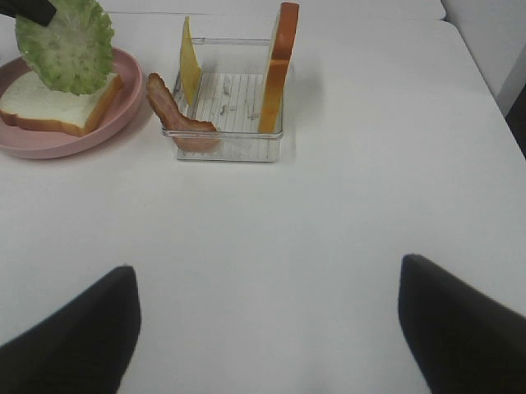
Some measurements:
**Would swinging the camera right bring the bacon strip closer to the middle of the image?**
No

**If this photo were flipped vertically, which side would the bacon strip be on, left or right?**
Left

